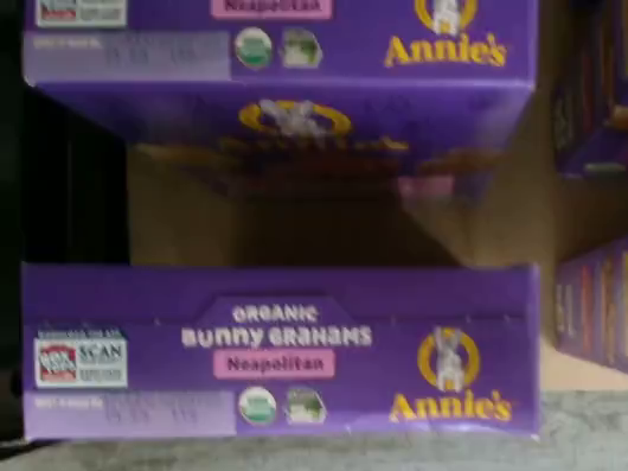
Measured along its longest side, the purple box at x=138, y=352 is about 13 cm.
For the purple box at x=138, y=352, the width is 4 cm.
